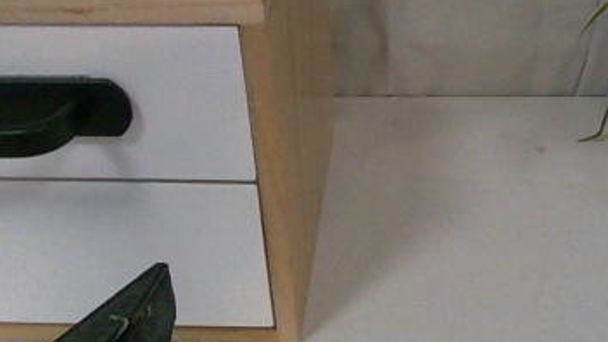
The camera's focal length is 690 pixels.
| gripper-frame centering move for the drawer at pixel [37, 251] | left: 191 mm, down: 166 mm |
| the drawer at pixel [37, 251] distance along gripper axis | 200 mm |
